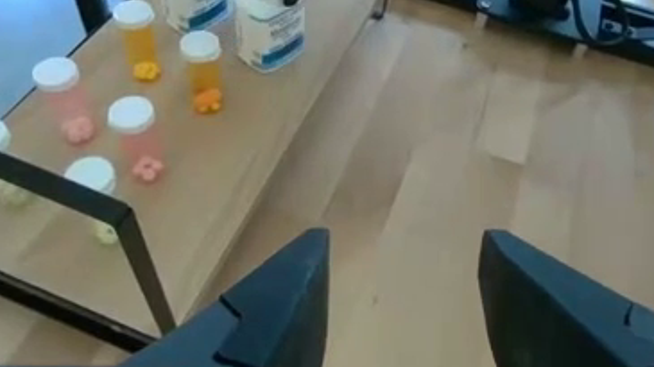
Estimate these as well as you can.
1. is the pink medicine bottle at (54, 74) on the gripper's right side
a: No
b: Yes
a
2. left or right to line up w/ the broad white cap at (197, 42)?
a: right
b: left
b
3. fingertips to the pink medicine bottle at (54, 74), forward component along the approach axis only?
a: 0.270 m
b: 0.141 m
a
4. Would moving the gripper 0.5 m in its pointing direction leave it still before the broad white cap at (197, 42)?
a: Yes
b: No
b
